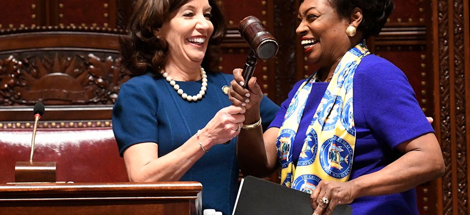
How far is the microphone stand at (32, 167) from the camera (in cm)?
652.0
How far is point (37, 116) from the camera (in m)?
6.815
